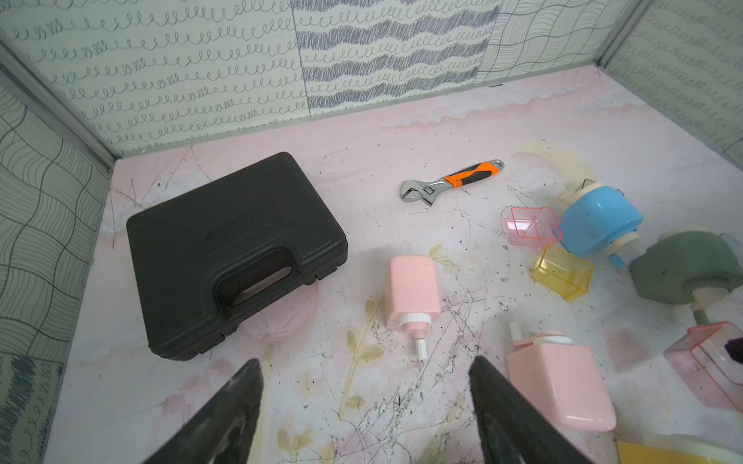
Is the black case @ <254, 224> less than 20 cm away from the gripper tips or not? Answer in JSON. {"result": false}
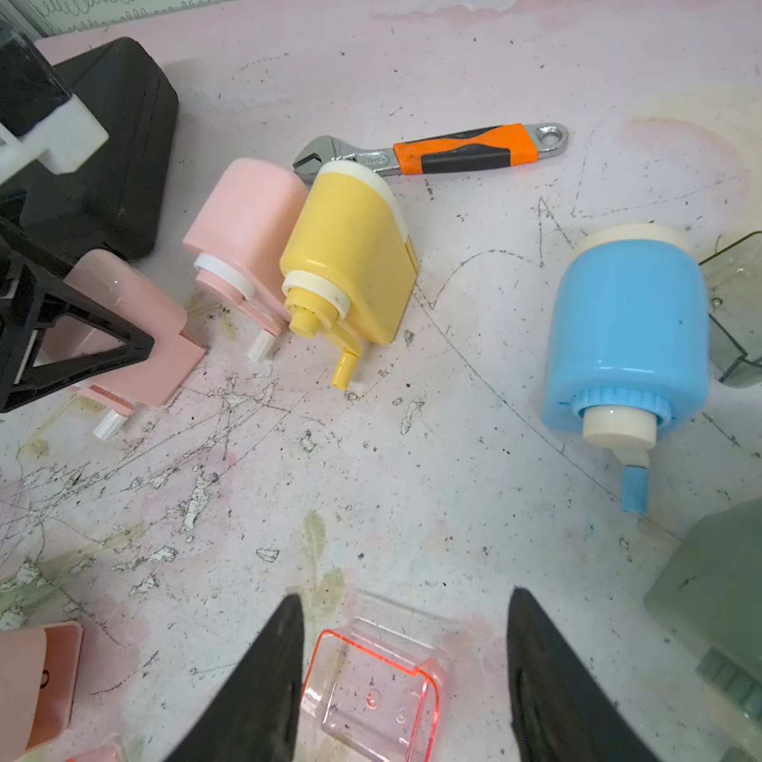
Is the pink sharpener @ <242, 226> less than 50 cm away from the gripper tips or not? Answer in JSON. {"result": true}
